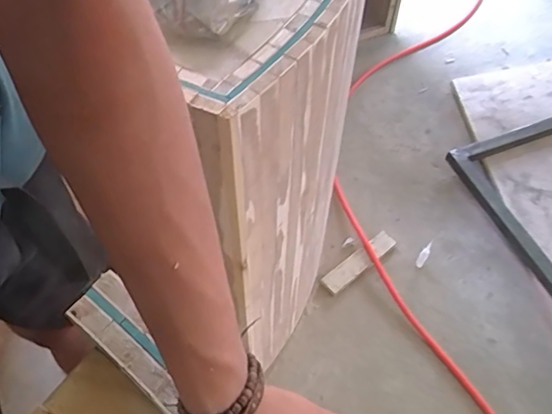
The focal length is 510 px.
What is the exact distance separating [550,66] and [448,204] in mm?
656

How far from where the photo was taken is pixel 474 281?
135.0 cm

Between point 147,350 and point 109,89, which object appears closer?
point 109,89

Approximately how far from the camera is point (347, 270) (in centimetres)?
137.7

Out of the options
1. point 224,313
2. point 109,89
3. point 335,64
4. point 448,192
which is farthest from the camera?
point 448,192

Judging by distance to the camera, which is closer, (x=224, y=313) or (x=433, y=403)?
(x=224, y=313)

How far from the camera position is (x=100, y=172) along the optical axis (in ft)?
0.75

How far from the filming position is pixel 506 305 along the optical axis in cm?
130.2

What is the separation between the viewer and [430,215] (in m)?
1.47

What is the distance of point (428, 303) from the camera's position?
1.31 metres

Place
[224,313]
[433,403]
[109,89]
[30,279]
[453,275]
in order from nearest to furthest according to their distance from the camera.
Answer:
[109,89]
[224,313]
[30,279]
[433,403]
[453,275]

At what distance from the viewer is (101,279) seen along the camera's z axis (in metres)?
0.37

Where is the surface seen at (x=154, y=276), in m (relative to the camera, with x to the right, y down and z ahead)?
(-0.057, 0.032, 0.240)

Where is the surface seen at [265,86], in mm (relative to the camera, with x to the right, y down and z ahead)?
(-10, -117, 497)

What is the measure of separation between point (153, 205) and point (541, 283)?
4.295ft

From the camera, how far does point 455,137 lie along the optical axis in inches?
64.39

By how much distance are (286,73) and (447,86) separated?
54.77 inches

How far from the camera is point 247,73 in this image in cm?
50.6

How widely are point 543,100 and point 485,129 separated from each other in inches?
8.19

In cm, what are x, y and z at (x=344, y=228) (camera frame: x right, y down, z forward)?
(19.6, 6.0, 145.7)

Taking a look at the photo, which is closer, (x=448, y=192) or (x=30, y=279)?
(x=30, y=279)

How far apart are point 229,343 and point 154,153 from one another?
0.334ft

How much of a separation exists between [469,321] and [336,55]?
2.865ft
